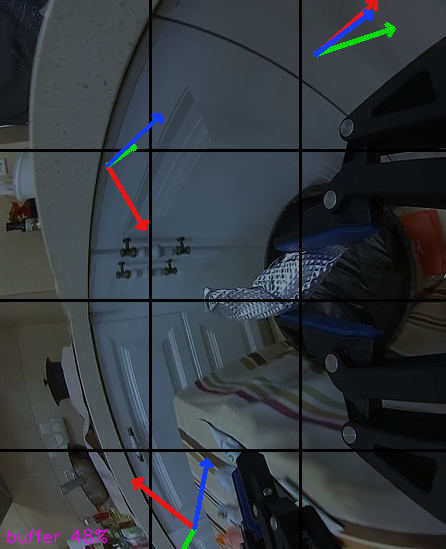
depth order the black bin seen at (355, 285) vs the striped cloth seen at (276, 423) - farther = the black bin
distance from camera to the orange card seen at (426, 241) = 0.43 m
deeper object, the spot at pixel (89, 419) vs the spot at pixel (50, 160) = the spot at pixel (89, 419)
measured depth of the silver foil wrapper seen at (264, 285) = 0.13 m
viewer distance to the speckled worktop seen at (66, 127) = 0.12 m
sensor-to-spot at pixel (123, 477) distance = 0.48 m
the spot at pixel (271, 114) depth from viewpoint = 0.20 m
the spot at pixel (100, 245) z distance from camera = 0.34 m
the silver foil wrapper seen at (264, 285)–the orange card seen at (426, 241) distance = 0.57 m
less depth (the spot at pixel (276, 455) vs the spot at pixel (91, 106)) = the spot at pixel (91, 106)
